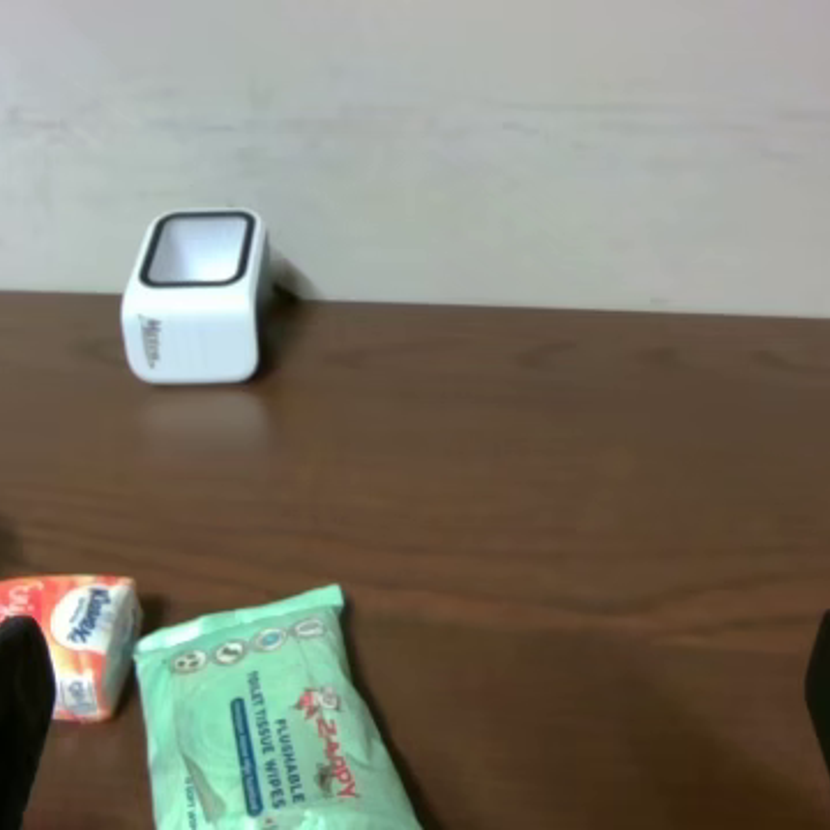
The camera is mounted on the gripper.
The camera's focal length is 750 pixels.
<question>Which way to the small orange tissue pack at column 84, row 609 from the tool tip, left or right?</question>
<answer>left</answer>
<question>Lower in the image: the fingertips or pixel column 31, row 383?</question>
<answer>the fingertips</answer>
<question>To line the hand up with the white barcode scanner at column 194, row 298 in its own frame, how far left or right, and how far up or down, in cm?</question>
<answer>left: 14.8 centimetres / down: 6.1 centimetres</answer>
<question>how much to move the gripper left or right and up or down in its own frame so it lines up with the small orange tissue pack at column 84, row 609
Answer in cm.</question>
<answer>left: 13.1 centimetres / down: 11.7 centimetres</answer>
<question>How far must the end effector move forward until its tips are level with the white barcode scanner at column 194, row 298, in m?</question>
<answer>0.391 metres</answer>
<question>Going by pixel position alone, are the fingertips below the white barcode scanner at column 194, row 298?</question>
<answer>yes</answer>
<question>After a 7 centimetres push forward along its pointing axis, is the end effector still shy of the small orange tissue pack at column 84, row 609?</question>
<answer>yes</answer>
